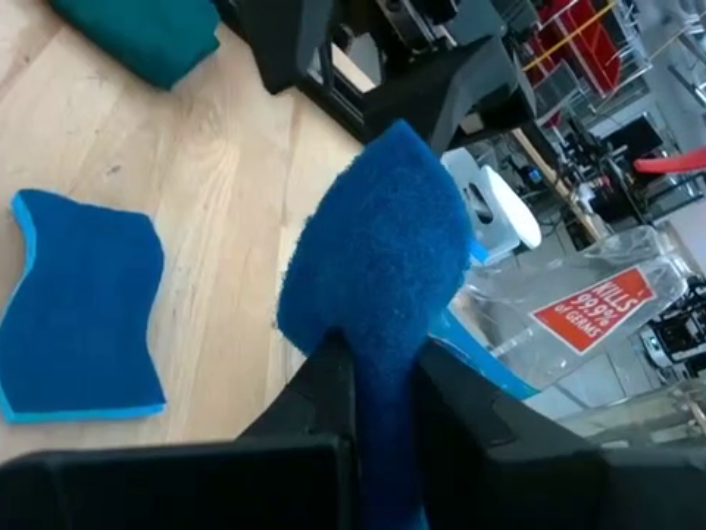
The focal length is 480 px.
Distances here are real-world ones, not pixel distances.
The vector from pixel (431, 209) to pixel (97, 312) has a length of eighteen centimetres.
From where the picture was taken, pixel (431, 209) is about ten centimetres away.
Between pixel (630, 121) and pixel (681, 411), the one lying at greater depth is pixel (630, 121).
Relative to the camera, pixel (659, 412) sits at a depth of twenty-five centimetres.
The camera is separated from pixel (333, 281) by ten centimetres.
